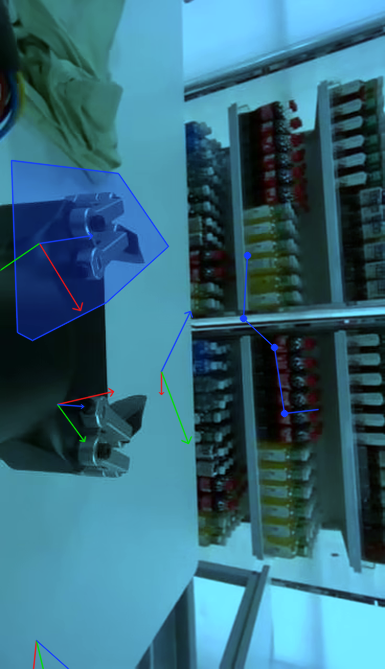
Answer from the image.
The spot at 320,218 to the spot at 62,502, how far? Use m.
About 1.59 metres.

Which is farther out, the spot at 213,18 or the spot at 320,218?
Farther: the spot at 213,18

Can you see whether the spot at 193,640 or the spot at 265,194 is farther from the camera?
That would be the spot at 193,640.

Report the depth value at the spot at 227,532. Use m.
Close to 1.39 metres.

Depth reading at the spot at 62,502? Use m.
About 0.32 metres from the camera.

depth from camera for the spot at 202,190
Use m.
Looks like 1.47 metres.

